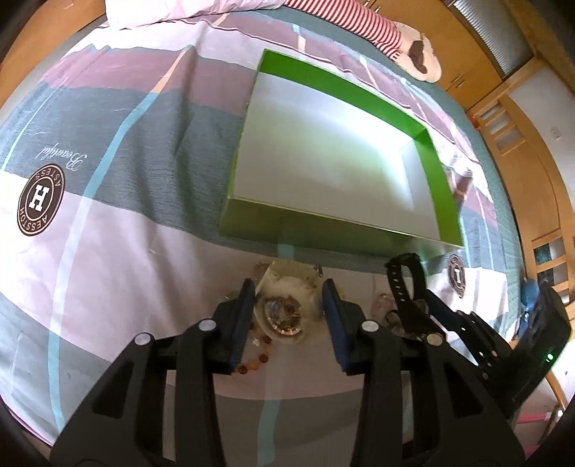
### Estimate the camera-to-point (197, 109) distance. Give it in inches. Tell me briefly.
9 inches, roughly.

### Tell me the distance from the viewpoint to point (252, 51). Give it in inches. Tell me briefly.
About 12 inches from the camera.

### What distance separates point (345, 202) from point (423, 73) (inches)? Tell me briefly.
Straight line: 36 inches.

